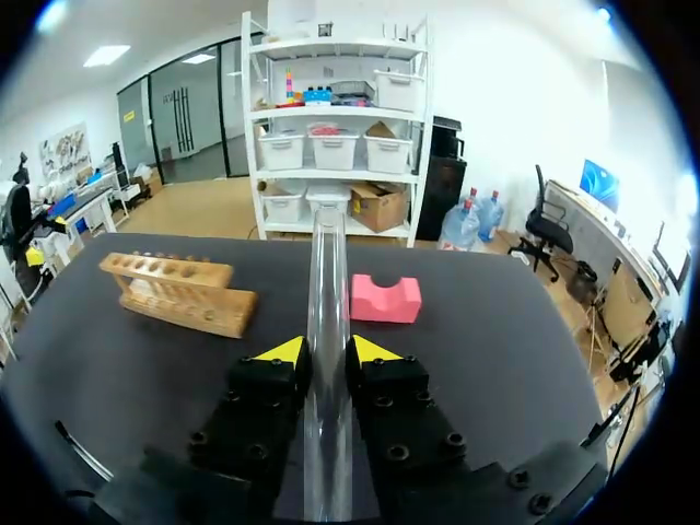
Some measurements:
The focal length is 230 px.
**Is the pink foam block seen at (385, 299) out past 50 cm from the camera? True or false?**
False.

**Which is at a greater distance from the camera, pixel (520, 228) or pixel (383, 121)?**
pixel (520, 228)

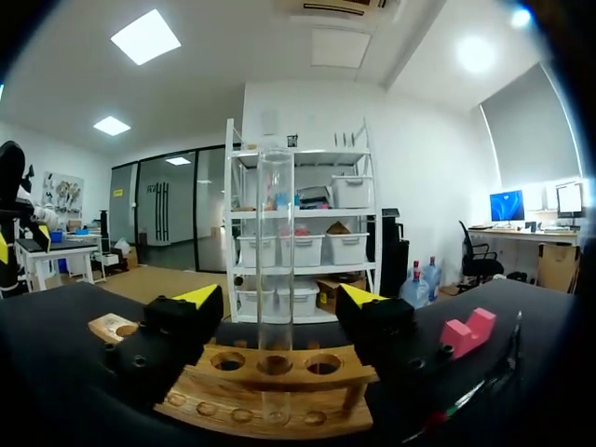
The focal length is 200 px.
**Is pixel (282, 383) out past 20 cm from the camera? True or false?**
False.

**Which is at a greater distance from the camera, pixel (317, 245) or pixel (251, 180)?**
pixel (251, 180)

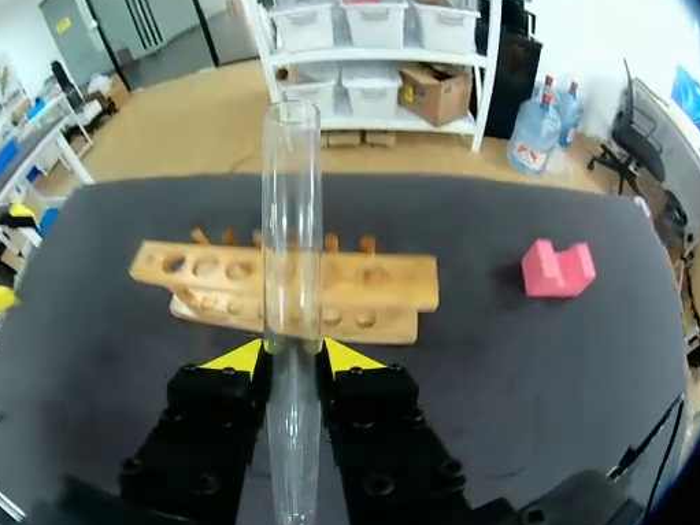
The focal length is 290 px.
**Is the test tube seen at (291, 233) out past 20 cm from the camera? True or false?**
False.

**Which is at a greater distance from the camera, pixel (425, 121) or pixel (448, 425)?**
pixel (425, 121)

